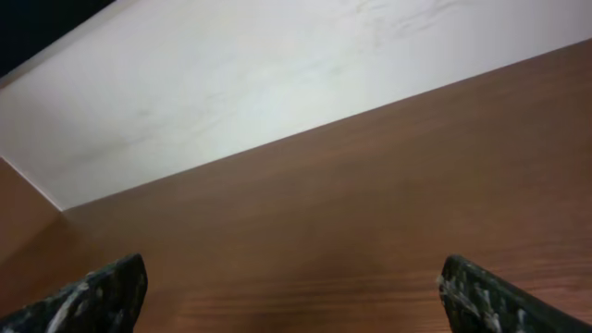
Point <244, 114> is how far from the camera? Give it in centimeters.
66.0 cm
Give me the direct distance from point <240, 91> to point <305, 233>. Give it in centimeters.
37.2 cm
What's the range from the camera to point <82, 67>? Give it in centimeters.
67.2 cm
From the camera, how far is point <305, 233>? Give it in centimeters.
38.2 cm
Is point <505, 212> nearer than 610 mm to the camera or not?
yes
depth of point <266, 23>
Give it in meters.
0.550 m
